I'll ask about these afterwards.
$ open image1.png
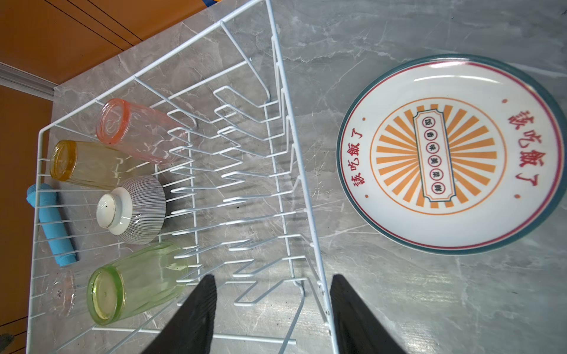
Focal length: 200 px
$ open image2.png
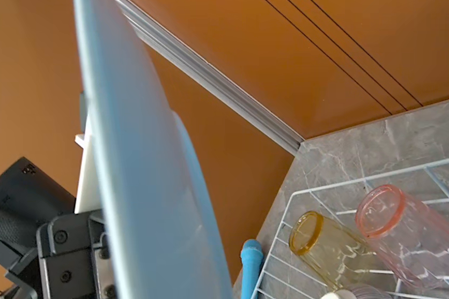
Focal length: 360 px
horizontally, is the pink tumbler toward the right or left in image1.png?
Left.
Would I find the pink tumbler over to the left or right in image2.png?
Right.
